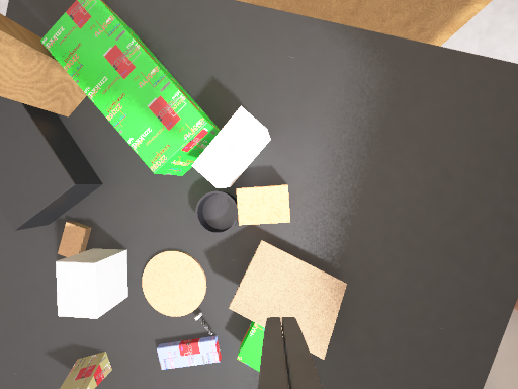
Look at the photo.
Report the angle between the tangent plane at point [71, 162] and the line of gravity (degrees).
~0°.
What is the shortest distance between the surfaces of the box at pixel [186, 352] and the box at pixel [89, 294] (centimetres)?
~8.5 centimeters.
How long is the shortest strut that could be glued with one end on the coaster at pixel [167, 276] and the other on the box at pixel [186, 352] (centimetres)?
~3.8 centimeters.
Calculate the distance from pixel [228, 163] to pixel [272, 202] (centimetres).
~7.4 centimeters.
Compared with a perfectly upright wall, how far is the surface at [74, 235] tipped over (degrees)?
~90°.
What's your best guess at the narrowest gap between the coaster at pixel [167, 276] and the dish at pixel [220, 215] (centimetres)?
~5.1 centimeters.
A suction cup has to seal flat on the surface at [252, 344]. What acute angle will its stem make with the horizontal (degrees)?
~89°.
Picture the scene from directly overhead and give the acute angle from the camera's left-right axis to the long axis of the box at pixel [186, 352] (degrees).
~12°.
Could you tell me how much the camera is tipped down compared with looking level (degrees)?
~83°.
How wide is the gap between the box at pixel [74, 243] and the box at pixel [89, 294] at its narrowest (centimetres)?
~1.1 centimeters.
